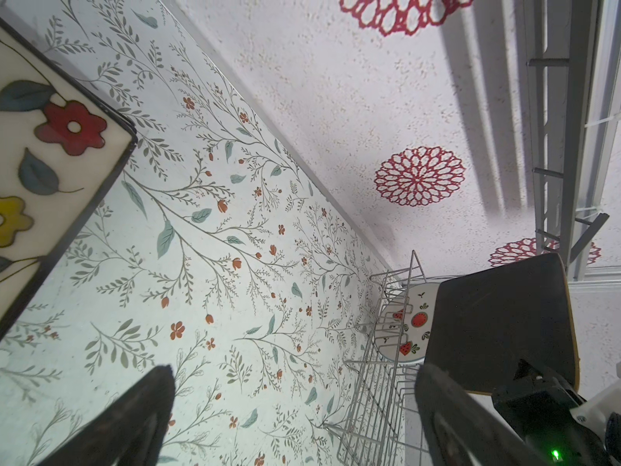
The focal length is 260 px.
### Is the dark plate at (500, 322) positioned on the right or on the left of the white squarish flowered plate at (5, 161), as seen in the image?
right

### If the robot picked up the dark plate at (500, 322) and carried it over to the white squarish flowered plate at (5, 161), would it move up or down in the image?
up

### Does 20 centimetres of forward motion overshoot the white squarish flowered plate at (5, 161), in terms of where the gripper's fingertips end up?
yep

